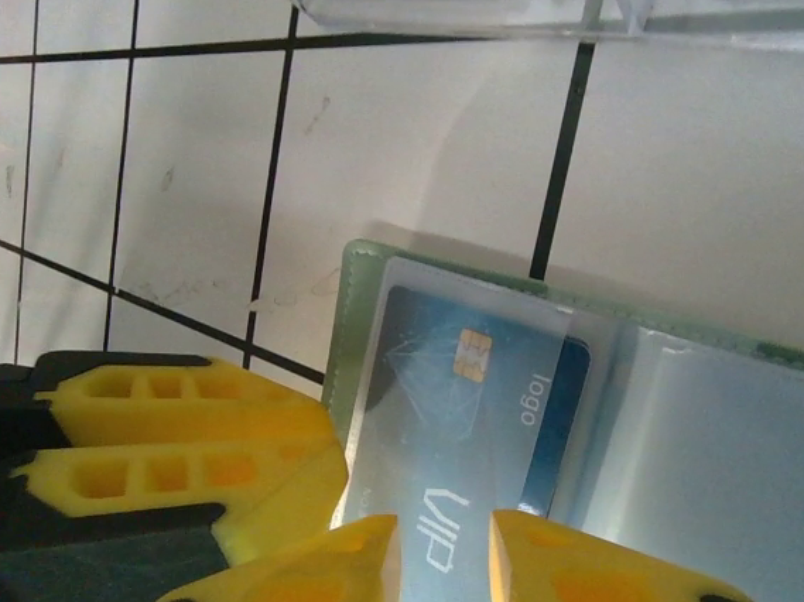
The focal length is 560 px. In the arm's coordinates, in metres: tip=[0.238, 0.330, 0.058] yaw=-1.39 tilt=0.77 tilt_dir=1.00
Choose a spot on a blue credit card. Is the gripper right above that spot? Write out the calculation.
Blue credit card: pixel (474, 393)
Where the gripper would land: (534, 496)
Gap right in the picture ≈ -0.014 m
Gap up in the picture ≈ 0.022 m
Picture right, in the arm's axes = (cos(yaw), sin(yaw)) = (cos(-1.39), sin(-1.39)) = (0.180, -0.984)
Picture up, in the arm's axes = (-sin(yaw), cos(yaw)) = (0.984, 0.180)
Move = gap right × picture right + gap up × picture up = -0.014 × (0.180, -0.984) + 0.022 × (0.984, 0.180) = (0.019, 0.018) m
Goal = tip + move = (0.238, 0.330) + (0.019, 0.018) = (0.257, 0.348) m
Length of the move = √(0.019² + 0.018²) = 0.026 m
Lined up (within 0.02 m)? 0.026 ≥ 0.02, so no
